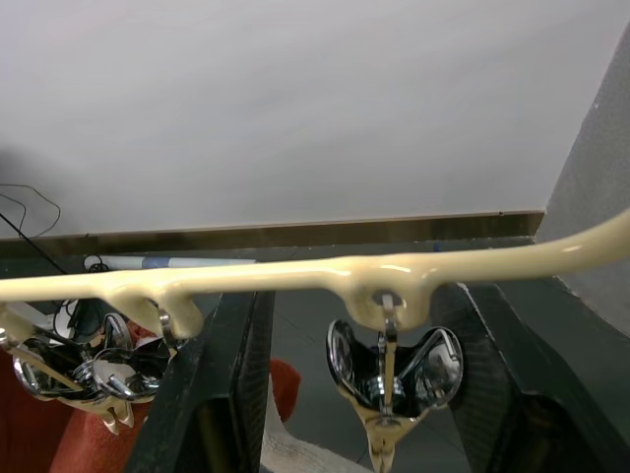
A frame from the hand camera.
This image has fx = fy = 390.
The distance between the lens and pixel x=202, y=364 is 2.4 in.
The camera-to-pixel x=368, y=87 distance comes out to 28.2 in.
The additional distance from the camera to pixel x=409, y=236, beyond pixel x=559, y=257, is 37.2 in.
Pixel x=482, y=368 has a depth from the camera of 2.6 in.
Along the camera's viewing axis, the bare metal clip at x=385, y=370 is 3.1 in out.
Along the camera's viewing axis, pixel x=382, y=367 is 3.2 in out.
